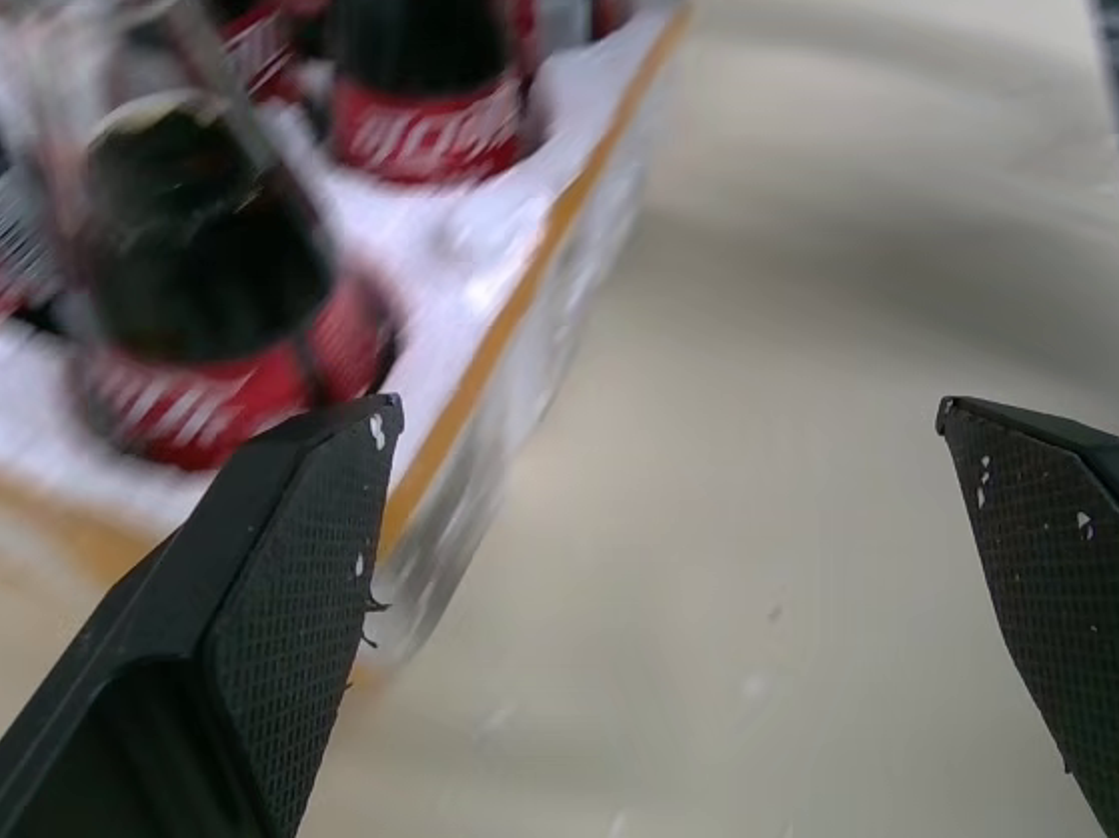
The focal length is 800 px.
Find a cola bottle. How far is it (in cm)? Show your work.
Position in the image: (425, 79)
Edges: (333, 31), (503, 31)
Apparent size = 503 - 333 = 170 px
Physical size: about 4.0 cm
Distance = focal length * physical size / apparent size = 800 * 4.0 / 170 = 18.8 cm
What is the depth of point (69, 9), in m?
0.10
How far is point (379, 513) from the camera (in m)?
0.09
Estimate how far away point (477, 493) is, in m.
0.21
